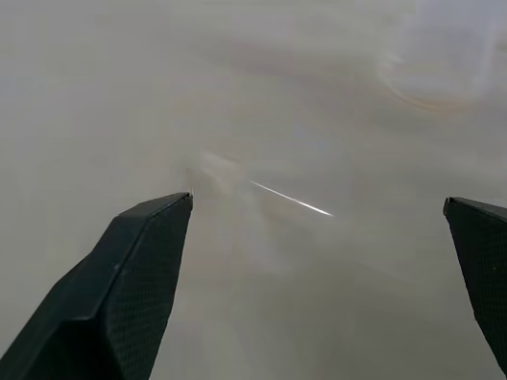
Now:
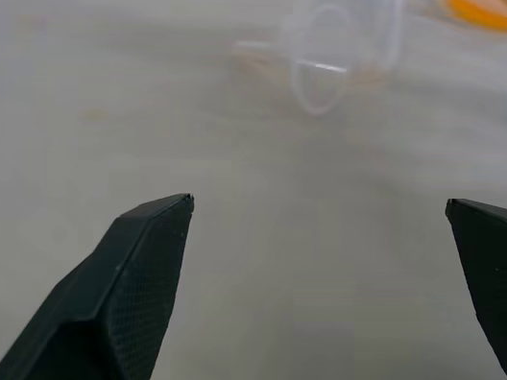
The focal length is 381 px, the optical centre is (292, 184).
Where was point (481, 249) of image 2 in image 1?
on the gripper
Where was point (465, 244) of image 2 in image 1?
on the gripper
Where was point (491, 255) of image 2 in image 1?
on the gripper
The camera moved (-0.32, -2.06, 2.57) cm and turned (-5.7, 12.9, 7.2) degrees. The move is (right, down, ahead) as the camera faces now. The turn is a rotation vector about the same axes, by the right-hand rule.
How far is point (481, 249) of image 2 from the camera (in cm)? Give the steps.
Same point in image 1: it moves with the camera, so can't triangulate
Estimated depth: about 8.5 cm
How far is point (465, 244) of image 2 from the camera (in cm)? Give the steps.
Same point in image 1: it moves with the camera, so can't triangulate
Estimated depth: about 9.3 cm
